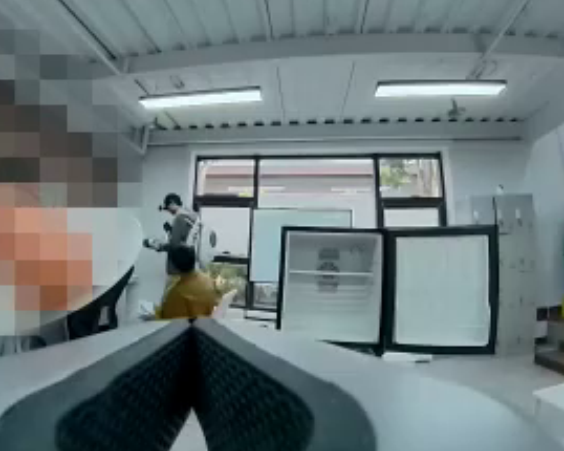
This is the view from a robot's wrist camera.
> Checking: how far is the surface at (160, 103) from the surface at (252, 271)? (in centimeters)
Just about 221.7 centimeters.
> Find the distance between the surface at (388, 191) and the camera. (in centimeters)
That's 428.2 centimeters.
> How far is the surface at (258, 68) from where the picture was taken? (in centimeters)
Around 273.3 centimeters.
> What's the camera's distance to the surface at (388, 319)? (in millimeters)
Maybe 1195 millimeters.
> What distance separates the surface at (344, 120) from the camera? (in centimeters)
Estimated at 403.0 centimeters.
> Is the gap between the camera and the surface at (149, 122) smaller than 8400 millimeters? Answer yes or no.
yes
